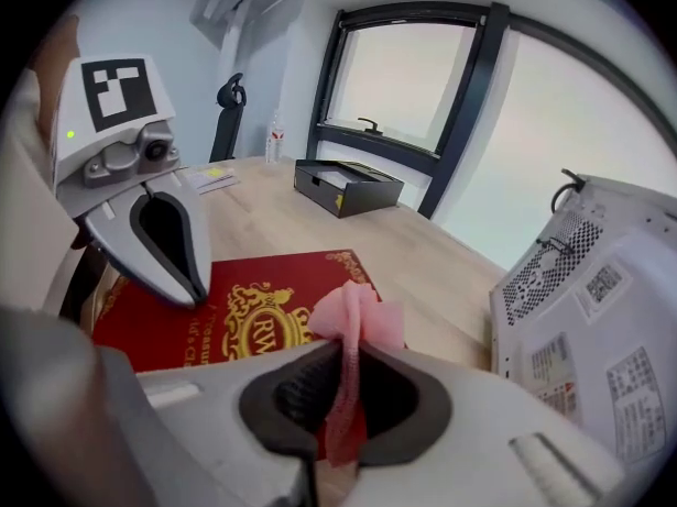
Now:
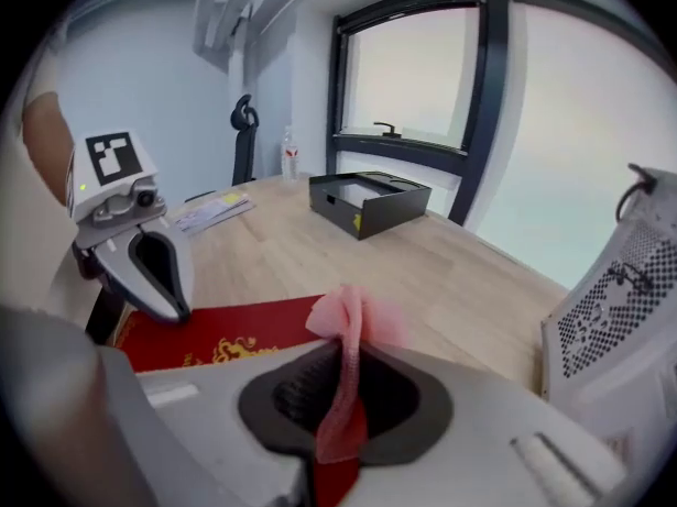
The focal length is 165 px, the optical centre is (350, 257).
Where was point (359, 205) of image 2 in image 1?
[342, 187]
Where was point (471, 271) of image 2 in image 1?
[432, 251]
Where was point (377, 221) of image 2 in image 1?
[355, 204]
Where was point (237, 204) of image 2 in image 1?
[221, 177]
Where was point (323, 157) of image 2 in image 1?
[304, 145]
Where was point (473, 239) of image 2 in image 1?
[436, 229]
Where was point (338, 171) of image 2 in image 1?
[319, 158]
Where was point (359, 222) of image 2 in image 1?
[340, 202]
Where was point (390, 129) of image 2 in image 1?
[372, 126]
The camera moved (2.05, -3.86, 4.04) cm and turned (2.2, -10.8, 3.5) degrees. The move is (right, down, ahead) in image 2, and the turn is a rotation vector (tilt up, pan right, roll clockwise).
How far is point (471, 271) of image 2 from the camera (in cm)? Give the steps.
Same point in image 1: (432, 251)
Lens distortion: too large to triangulate
Depth by eye ≈ 26.7 cm
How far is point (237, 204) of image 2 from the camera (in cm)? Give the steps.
Same point in image 1: (221, 177)
Lens distortion: too large to triangulate
Depth by eye ≈ 39.5 cm
